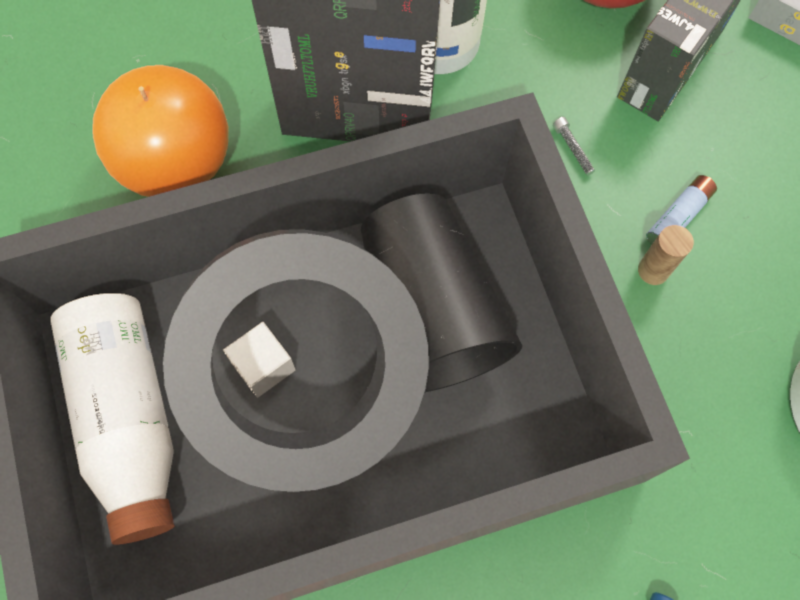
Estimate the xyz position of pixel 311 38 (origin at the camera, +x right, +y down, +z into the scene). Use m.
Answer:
(-0.044, -0.131, 0.436)

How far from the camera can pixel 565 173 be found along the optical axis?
0.44 m

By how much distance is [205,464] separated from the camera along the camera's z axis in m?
0.46

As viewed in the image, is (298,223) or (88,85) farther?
(88,85)

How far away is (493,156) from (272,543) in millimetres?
237

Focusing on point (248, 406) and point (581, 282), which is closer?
point (581, 282)

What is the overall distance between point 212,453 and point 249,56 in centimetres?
27.8

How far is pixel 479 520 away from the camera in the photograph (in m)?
0.38

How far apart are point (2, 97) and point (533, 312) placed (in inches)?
13.73

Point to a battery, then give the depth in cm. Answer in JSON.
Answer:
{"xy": [685, 206], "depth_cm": 50.1}

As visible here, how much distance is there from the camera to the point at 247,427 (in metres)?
0.39

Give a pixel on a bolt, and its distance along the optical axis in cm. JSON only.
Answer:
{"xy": [573, 144], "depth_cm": 52.3}

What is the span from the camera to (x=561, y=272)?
455 millimetres

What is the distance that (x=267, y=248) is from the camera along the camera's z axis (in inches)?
14.60

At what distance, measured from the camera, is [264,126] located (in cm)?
53.2

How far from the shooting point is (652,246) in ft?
1.56

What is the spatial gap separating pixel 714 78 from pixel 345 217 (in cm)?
25.1

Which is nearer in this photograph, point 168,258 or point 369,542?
point 369,542

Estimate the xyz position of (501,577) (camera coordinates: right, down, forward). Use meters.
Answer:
(0.052, 0.141, 0.445)
